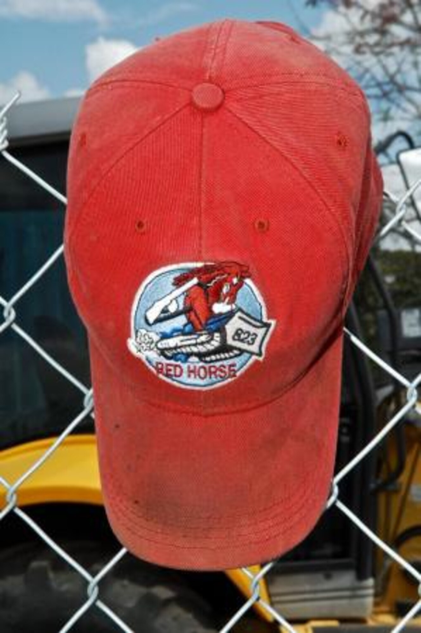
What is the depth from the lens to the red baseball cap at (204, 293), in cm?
91.8
